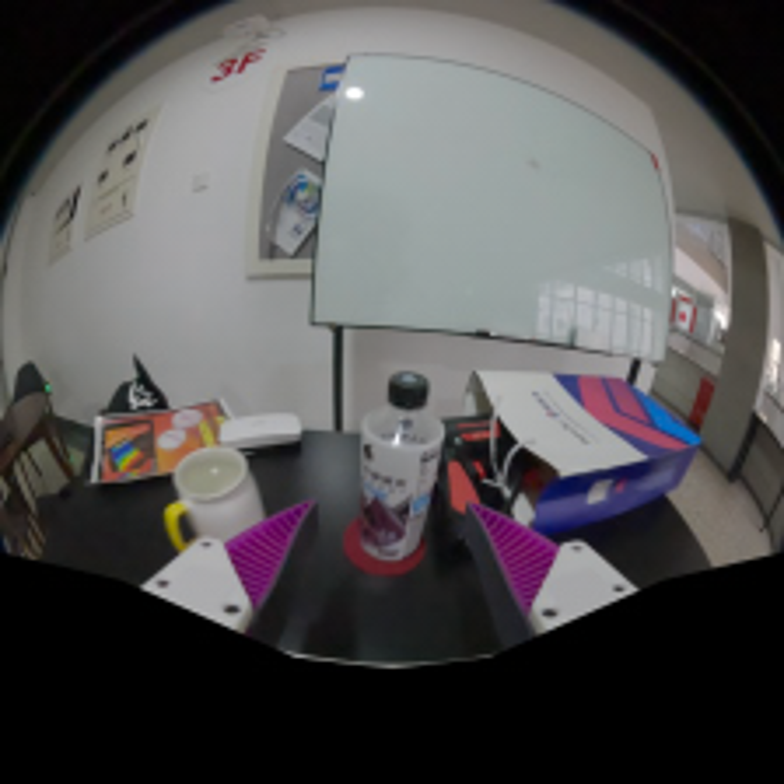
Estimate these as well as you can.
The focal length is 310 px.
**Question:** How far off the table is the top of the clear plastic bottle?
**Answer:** It reaches 19.5 cm.

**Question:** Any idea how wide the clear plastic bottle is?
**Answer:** About 6.1 cm, judging by the image.

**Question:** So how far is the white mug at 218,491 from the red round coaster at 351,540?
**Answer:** Roughly 14.8 cm in a straight line.

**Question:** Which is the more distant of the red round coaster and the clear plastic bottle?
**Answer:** Probably the red round coaster.

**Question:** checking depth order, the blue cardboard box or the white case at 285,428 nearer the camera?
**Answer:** Pretty sure it's the blue cardboard box.

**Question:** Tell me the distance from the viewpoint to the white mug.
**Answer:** The white mug sits about 25.0 cm away.

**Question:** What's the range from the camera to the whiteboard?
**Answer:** The whiteboard sits about 61.9 cm away.

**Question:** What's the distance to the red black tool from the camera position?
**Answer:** 38.0 cm from the camera.

